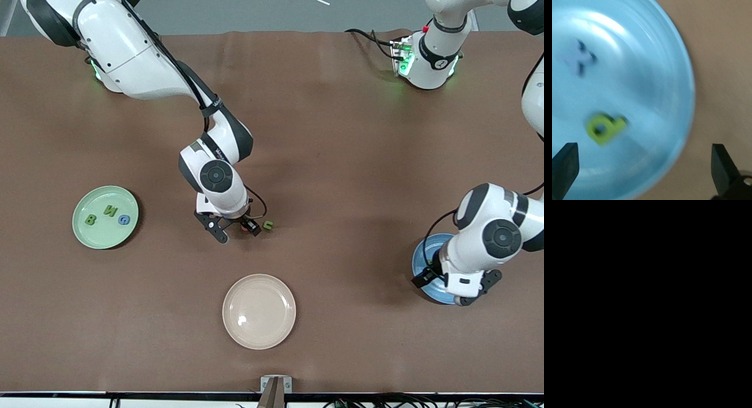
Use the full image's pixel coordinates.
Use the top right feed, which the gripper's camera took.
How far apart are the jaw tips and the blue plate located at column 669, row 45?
84mm
